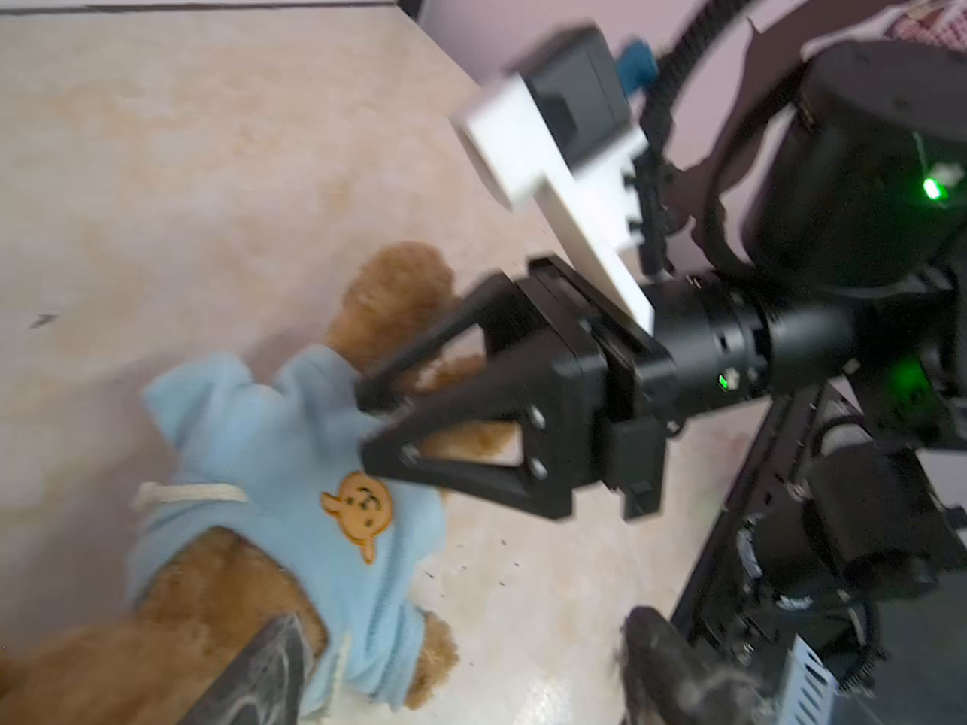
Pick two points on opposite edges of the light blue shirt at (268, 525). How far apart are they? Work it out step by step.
True size ~ 13.8 cm
Edges: (149, 515), (443, 541)
Size in the image = sqrt((443 - 149)**2 + (541 - 515)**2) = 295 px
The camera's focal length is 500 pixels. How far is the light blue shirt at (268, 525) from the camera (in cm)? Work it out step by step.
Distance from the camera = focal length * true size / size in the image = 500 * 13.8 / 295 = 23.4 cm
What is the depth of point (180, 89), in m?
0.47
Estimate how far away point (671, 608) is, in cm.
37.8
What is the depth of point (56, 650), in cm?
15.9
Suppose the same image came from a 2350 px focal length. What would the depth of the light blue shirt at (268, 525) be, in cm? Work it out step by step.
Distance from the camera = focal length * true size / size in the image = 2350 * 13.8 / 295 = 109.9 cm
